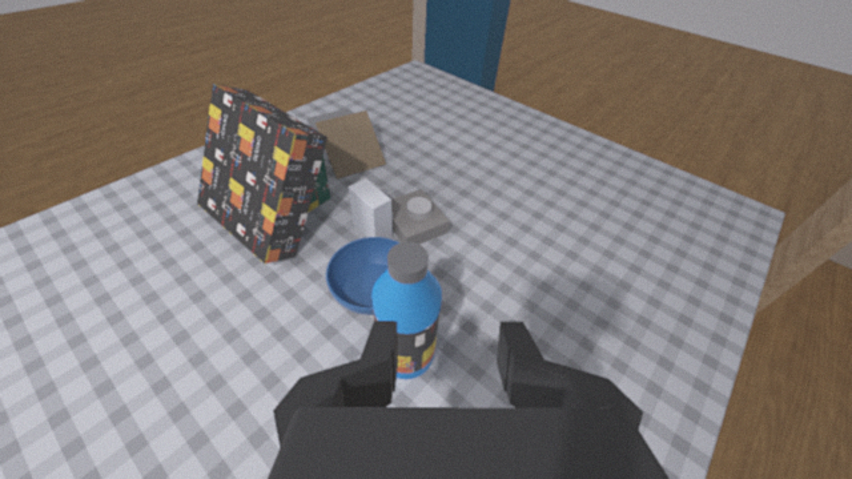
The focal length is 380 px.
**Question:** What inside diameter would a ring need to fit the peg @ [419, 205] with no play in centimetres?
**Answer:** 3.2

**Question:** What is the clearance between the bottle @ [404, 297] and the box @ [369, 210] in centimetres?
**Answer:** 12.1

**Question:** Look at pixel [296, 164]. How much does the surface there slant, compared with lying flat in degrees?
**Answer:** 90

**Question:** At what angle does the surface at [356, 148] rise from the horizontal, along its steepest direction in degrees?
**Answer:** 43

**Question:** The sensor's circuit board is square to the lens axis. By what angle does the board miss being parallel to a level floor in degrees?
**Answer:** 43

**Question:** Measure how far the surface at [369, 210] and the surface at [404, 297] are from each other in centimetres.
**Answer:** 18.7

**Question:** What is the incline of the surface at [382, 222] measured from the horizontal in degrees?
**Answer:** 90

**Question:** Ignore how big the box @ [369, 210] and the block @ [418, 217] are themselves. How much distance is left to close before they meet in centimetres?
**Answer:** 0.6

